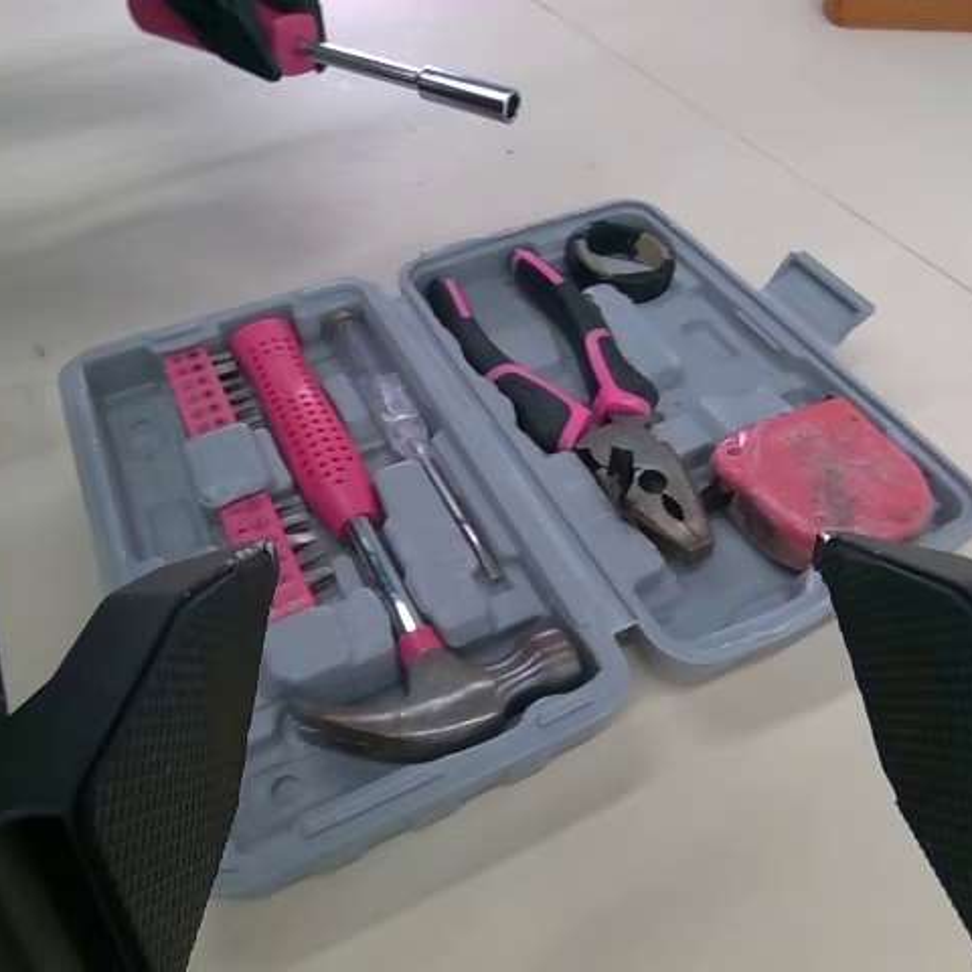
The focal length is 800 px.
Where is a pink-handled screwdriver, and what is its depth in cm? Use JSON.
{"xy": [318, 450], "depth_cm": 25.8}
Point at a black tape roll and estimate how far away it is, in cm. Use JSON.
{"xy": [608, 237], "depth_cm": 34.5}
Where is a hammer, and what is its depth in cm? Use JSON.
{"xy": [458, 703], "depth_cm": 20.4}
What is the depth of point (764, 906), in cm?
18.8
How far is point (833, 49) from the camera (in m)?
0.518
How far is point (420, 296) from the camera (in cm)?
31.3
